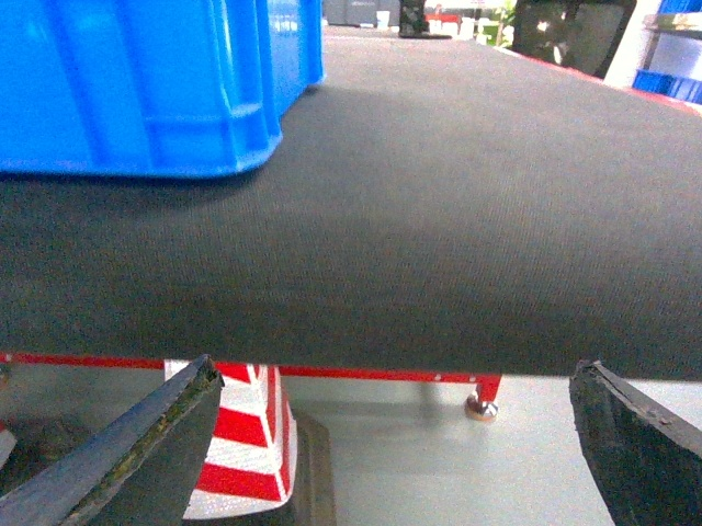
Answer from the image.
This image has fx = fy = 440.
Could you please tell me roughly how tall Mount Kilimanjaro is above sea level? Mount Kilimanjaro is about 5,895 metres tall above sea level.
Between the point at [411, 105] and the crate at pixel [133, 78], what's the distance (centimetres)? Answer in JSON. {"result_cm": 29.8}
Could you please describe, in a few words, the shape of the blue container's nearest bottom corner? Smoothly rounded
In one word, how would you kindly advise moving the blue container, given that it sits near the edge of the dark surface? Carefully
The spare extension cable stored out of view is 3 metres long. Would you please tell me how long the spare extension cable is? The spare extension cable is 3 metres long.
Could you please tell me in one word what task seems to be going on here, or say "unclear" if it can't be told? Unclear
